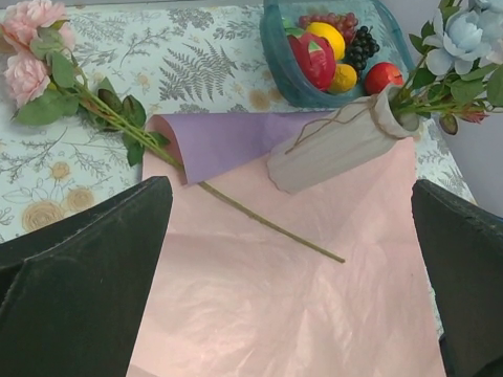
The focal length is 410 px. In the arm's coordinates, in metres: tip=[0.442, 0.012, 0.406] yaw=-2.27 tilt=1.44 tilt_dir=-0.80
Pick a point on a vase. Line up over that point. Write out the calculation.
Vase: at (333, 143)
Spot straight below the gripper: (66, 303)
Gap right in the image ~ 0.242 m
Gap up in the image ~ 0.203 m
Image right, in the arm's axes = (cos(yaw), sin(yaw)) = (cos(-2.27), sin(-2.27)) = (-0.644, -0.765)
Image up, in the arm's axes = (-sin(yaw), cos(yaw)) = (0.765, -0.644)
Move = gap right * image right + gap up * image up = 0.242 * (-0.644, -0.765) + 0.203 * (0.765, -0.644) = (-0.001, -0.316) m
Goal = tip + move = (0.442, 0.012) + (-0.001, -0.316) = (0.441, -0.304) m
Distance to move = sqrt((-0.001)**2 + (-0.316)**2) = 0.316 m
Already lined up (within 0.02 m)? 0.316 >= 0.02, so no
